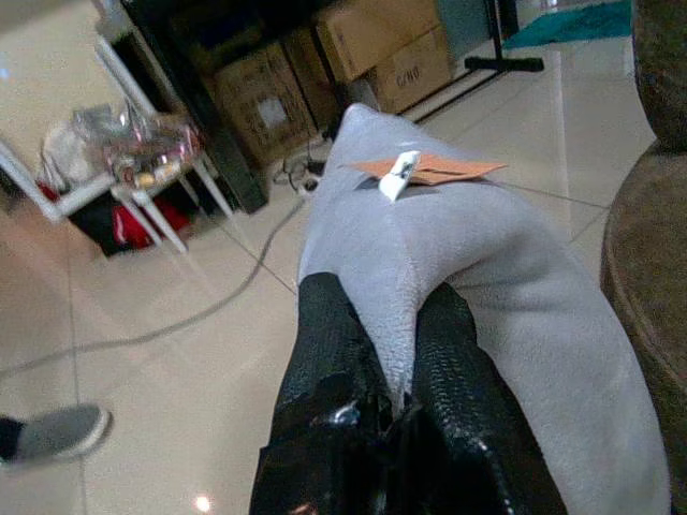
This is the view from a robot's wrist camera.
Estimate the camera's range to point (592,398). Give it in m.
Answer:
About 0.108 m
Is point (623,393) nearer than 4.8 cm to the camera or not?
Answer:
No
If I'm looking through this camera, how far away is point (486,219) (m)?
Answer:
About 0.099 m
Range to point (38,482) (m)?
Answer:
About 0.907 m
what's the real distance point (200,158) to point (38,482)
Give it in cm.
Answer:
About 93.1 cm
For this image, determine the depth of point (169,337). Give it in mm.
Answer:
About 1106 mm
